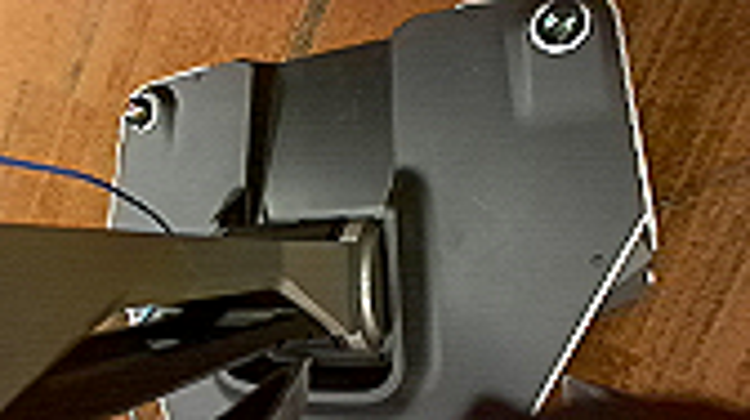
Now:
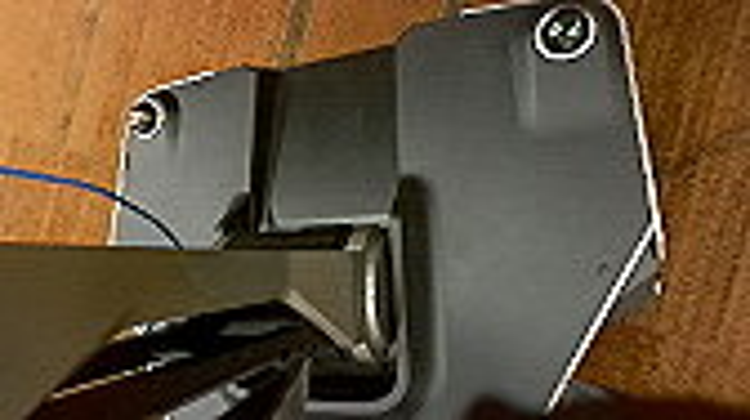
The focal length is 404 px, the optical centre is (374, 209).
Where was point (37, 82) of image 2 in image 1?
[52, 27]
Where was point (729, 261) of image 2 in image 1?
[715, 295]
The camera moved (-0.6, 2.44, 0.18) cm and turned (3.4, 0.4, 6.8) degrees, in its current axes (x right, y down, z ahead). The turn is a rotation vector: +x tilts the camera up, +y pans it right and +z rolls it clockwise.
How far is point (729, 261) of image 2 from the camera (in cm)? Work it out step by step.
Match in image 1: (715, 295)
Lens distortion: small
Without the rotation = (715, 295) rotated by (-3.4, -0.4, -6.8) degrees = (723, 278)
Parallax in y = 278 - 261 = 17 px
Pixels from centre = 278 - 209 = 69 px
Depth = (focal length × move down - pixels from centre × move ahead) / parallax = (404 × 2.44 - 69 × 0.18) / 17 = (985.76 - 12.42) / 17 = 973.34 / 17 = 57.3 cm
